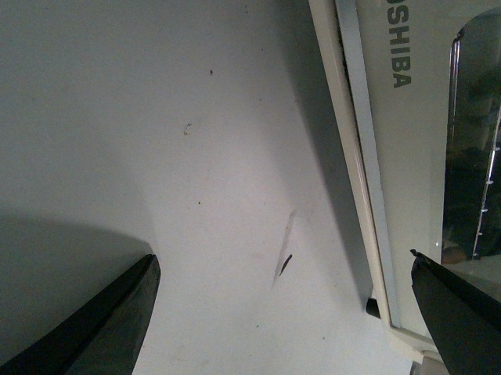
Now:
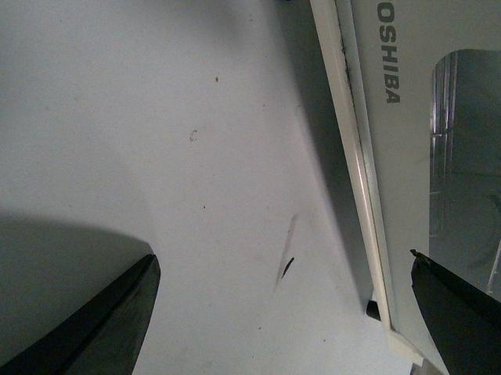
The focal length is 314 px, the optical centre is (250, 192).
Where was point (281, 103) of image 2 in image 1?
[278, 98]
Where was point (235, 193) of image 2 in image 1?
[231, 189]
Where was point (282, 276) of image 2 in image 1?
[280, 273]
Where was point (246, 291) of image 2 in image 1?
[243, 289]
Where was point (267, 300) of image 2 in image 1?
[265, 298]
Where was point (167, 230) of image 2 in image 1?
[161, 225]
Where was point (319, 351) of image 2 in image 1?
[319, 349]
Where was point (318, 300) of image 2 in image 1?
[317, 298]
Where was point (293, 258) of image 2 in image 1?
[291, 255]
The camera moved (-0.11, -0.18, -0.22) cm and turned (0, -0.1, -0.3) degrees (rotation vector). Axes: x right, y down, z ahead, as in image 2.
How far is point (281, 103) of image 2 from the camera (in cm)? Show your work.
Match in image 1: (278, 98)
Lens distortion: small
Corrected for the turn = (278, 98) rotated by (0, 0.1, 0.3) degrees = (279, 98)
Disparity in y = 98 - 103 = -5 px, too small to triangulate
Estimated depth ~ 14.7 cm
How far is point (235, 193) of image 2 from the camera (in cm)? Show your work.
Match in image 1: (231, 189)
Lens distortion: small
Corrected for the turn = (231, 189) rotated by (0, 0.1, 0.3) degrees = (232, 189)
Disparity in y = 189 - 193 = -4 px, too small to triangulate
Estimated depth ~ 12.9 cm
